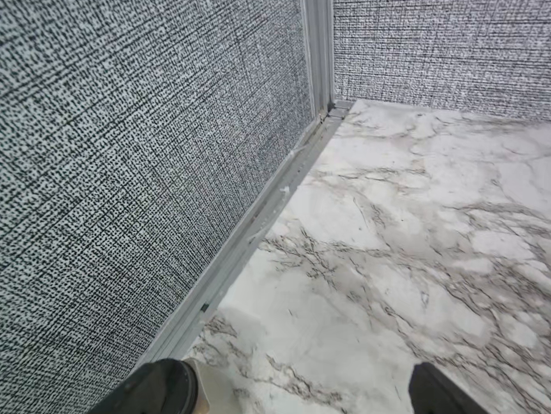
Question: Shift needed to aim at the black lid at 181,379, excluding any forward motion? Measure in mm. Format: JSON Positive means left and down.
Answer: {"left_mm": 67, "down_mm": 73}

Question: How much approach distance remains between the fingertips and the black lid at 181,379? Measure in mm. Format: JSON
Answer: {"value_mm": 49}

